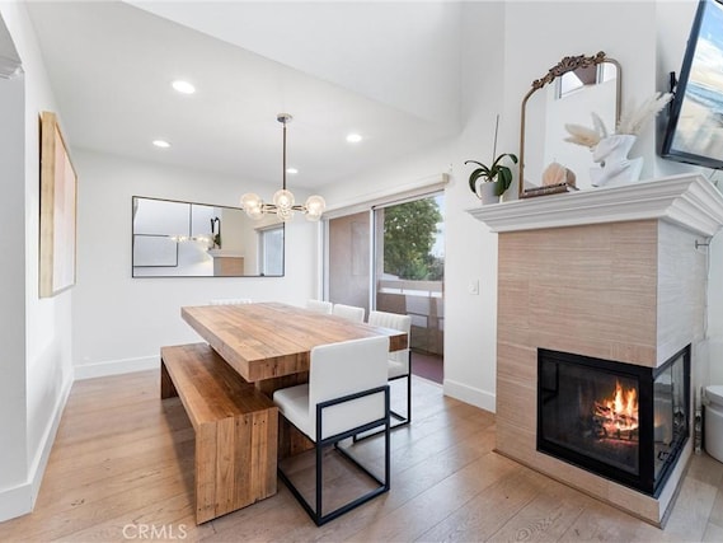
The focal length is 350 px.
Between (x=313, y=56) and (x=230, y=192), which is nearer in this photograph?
(x=313, y=56)

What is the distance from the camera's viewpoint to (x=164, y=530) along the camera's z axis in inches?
61.0

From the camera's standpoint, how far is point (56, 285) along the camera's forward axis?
2.14 metres

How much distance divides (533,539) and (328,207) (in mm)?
4170

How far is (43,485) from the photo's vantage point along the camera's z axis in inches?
72.3

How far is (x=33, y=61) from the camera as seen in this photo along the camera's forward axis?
182 cm

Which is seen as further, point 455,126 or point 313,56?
point 455,126

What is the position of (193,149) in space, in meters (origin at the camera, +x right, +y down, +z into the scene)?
(-1.72, -1.25, 3.52)

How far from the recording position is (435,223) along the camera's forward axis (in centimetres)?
364

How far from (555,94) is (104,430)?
385 cm

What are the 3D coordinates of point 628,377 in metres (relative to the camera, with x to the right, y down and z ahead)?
(1.31, 0.52, 1.73)

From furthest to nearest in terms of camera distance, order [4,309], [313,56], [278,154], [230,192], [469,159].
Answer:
[230,192]
[278,154]
[469,159]
[313,56]
[4,309]

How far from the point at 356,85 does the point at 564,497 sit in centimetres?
277

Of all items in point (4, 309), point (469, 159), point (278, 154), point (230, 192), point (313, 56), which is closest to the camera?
point (4, 309)

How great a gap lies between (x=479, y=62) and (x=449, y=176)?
97cm

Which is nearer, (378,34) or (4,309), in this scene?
(4,309)

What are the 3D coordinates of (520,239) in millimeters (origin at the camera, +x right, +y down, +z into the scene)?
(977, -196, 2150)

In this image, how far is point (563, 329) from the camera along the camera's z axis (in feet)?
6.37

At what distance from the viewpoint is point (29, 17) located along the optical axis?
1.73 m

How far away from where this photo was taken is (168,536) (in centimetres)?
152

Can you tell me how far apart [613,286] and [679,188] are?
509 mm

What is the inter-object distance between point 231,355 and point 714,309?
3127mm

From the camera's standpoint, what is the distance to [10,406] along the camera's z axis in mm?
1604
